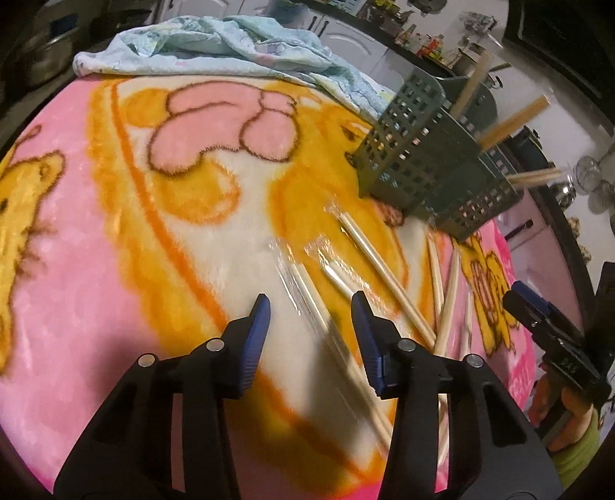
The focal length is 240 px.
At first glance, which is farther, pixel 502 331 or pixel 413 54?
pixel 413 54

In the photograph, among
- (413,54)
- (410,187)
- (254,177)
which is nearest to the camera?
(254,177)

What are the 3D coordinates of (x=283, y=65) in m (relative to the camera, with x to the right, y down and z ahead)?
(-0.034, -0.255, 0.266)

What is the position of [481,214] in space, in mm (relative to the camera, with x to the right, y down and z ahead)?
(207, -35, 224)

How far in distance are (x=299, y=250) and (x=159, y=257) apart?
85 mm

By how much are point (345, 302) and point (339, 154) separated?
154 millimetres

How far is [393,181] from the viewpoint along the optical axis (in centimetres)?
19.8

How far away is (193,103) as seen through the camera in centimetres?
17.8

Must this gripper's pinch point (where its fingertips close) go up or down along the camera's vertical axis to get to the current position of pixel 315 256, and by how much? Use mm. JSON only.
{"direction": "up", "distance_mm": 27}

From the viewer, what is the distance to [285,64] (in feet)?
0.87

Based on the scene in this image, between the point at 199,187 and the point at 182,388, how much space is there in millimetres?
120

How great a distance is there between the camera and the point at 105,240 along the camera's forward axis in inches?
3.78

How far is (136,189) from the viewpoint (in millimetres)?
119

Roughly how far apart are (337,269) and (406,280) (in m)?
0.07

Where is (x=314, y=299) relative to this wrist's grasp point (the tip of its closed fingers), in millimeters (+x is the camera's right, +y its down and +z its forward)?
(4, -3, 5)

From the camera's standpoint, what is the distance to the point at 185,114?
16.7 cm

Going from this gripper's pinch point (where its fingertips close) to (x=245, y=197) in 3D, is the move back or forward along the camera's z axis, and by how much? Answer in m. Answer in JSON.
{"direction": "forward", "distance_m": 0.022}

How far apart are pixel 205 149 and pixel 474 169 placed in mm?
234

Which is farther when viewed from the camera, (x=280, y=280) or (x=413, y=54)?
(x=413, y=54)

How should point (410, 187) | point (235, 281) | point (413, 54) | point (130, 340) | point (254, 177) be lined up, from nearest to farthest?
point (130, 340)
point (235, 281)
point (254, 177)
point (410, 187)
point (413, 54)

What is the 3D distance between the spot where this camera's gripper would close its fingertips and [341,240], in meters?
0.06

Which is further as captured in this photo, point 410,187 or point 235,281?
point 410,187

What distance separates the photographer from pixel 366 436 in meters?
0.10

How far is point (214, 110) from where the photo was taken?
185mm

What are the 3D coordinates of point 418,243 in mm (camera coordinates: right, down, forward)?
(110, -1, 216)

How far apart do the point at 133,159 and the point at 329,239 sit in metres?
0.15

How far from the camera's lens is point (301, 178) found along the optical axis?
0.18 meters
